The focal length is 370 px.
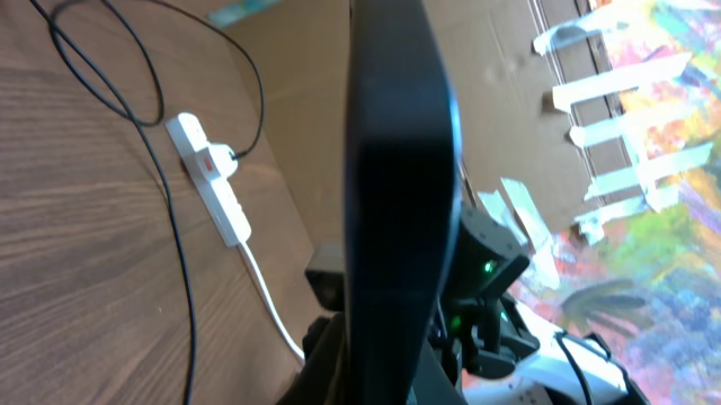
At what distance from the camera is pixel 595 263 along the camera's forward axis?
97.7cm

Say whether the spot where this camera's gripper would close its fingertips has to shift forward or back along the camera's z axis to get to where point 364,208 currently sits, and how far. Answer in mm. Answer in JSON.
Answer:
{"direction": "back", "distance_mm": 53}

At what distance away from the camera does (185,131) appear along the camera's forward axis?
0.513 meters

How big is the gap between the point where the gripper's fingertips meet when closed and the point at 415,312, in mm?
50

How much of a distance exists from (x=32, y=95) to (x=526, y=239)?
99.4 cm

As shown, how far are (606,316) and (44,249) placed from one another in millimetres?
1207

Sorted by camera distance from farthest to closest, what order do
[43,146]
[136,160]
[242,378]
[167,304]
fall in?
[242,378], [136,160], [167,304], [43,146]

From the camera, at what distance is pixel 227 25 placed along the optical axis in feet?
3.007

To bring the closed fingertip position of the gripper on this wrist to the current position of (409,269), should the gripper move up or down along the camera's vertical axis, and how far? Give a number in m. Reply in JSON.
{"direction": "up", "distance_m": 0.025}

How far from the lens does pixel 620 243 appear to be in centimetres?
96.3

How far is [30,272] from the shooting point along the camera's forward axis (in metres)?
0.267

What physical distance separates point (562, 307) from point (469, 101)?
2.036 ft

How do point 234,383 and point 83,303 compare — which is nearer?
point 83,303

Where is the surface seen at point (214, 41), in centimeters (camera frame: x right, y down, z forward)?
(-34.0, -37.5, 84.1)

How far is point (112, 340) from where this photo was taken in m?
0.308

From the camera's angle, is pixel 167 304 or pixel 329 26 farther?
pixel 329 26

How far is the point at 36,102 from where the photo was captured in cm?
32.6

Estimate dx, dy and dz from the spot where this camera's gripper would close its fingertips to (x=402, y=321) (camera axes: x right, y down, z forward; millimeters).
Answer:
(7, -17, -44)

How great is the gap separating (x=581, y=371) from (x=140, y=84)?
2.111ft

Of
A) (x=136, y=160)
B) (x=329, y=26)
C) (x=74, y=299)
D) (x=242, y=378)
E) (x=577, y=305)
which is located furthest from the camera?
(x=577, y=305)

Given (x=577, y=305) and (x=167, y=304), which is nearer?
(x=167, y=304)

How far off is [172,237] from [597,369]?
1.680ft

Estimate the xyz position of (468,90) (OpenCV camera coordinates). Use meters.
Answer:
(0.266, -0.281, 0.912)

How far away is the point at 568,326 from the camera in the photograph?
1.008m

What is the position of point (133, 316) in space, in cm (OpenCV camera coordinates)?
(-21.3, 10.7, 33.9)

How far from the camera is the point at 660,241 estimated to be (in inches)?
37.67

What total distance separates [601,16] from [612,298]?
0.732 m
